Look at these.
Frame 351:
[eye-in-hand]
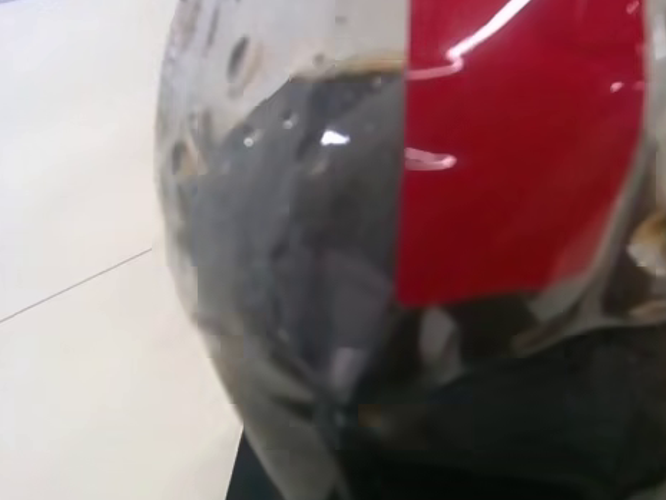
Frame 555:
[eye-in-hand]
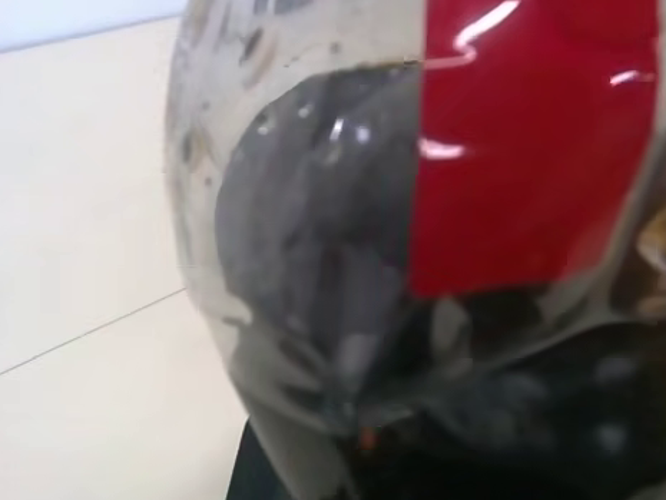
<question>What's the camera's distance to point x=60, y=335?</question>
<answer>Around 22.8 centimeters</answer>
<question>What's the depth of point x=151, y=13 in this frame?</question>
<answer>Around 56.7 centimeters</answer>
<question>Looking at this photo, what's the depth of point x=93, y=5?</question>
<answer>Around 53.5 centimeters</answer>
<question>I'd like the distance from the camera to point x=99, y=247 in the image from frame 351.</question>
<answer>Around 24.5 centimeters</answer>
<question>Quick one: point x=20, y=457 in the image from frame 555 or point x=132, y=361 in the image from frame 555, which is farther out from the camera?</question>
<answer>Point x=132, y=361 in the image from frame 555</answer>
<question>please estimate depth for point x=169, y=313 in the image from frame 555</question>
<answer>Around 23.5 centimeters</answer>
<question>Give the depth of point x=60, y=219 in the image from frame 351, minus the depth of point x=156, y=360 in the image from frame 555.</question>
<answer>4.6 centimeters</answer>
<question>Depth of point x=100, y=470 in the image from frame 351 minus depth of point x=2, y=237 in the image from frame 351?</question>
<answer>Around -8.6 centimeters</answer>
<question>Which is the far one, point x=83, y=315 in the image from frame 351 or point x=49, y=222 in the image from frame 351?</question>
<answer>Point x=49, y=222 in the image from frame 351</answer>
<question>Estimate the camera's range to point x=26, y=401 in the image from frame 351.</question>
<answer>Around 19.0 centimeters</answer>
